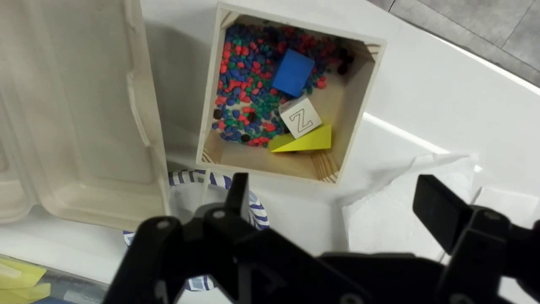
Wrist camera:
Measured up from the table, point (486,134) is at 0.0 cm.
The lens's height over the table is 30.8 cm.
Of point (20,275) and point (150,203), point (20,275) is lower.
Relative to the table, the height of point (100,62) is 3.6 cm.
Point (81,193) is 3.0 cm above the table.
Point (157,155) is 7.6 cm above the table.
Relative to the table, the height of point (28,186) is 3.2 cm.
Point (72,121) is 2.4 cm above the table.
